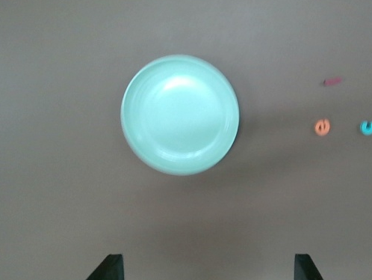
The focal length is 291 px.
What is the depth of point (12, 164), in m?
0.531
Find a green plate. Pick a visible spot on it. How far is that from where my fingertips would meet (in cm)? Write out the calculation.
Where the fingertips would meet: pixel (209, 260), depth ≈ 16.4 cm
Green plate: pixel (179, 114), depth ≈ 50.4 cm
Ahead = object depth − fingertip depth = 50.4 − 16.4 = 34.0 cm
Right of the fingertips ≈ -7.4 cm
Down from the fingertips ≈ -12.6 cm
Straight-line distance = √(ahead² + right² + down²) = √(34.0² + (-7.4)² + (-12.6)²) = 37.0 cm
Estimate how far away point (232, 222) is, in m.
0.566
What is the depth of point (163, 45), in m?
0.479
